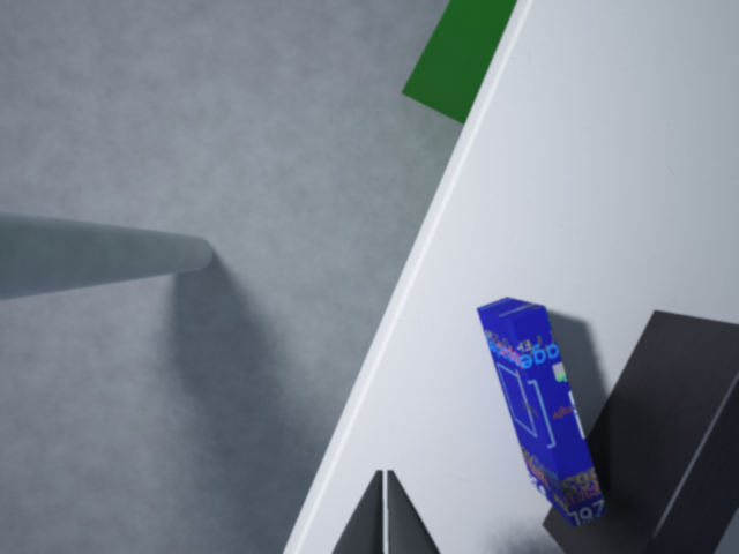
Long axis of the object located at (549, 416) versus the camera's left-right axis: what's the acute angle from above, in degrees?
71 degrees.
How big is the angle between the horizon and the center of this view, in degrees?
82 degrees.
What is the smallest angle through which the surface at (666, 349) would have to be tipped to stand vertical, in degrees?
0 degrees.
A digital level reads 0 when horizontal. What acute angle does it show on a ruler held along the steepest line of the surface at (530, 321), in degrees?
1 degree.
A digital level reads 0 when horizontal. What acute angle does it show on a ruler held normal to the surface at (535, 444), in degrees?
0 degrees.
